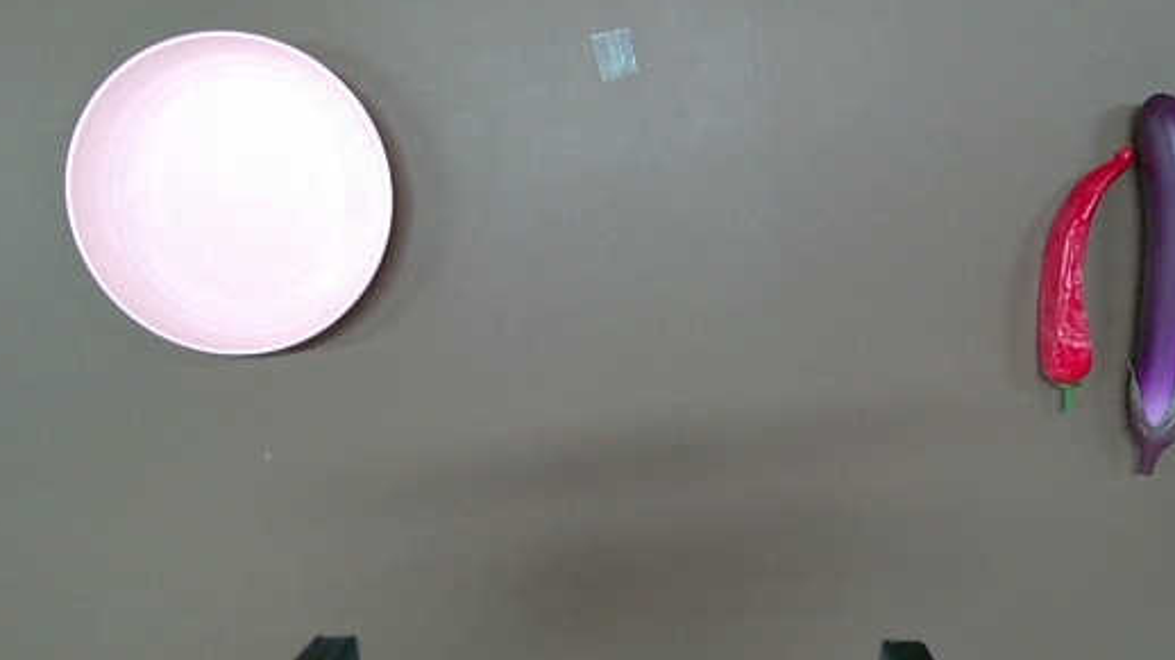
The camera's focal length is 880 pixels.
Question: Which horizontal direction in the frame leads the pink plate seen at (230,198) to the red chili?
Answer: Right.

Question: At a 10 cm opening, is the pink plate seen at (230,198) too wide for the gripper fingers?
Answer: Yes.

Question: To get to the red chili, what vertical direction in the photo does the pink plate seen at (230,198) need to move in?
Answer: Down.

